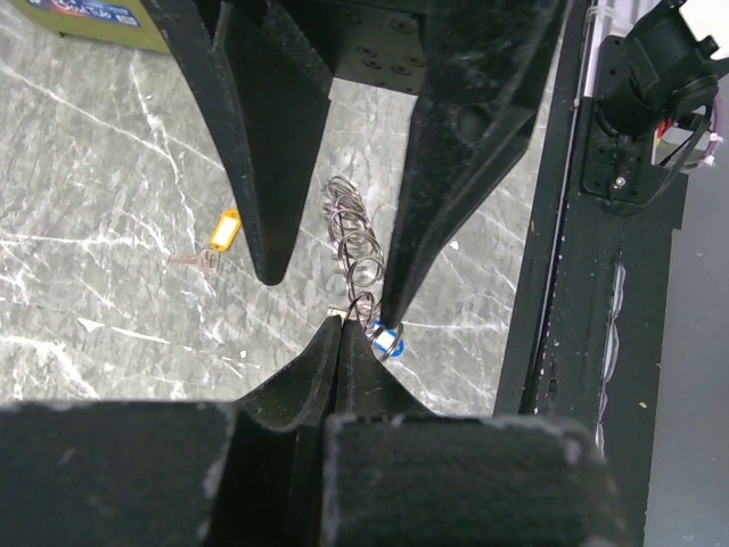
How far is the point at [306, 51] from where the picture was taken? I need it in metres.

The point at [306, 51] appears at a camera distance of 0.137 m.

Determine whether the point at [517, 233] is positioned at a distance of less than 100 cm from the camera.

Yep

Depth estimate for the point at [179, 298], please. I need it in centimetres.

From the viewpoint of this photo, the point at [179, 298] is 45.9 cm away.

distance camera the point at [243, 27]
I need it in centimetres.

The distance between the lens and the point at [243, 27] is 10.6 cm.

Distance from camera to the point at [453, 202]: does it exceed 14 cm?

Nope

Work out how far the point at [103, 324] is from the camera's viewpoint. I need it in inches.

The distance between the lens and the point at [103, 324] is 17.8 in.

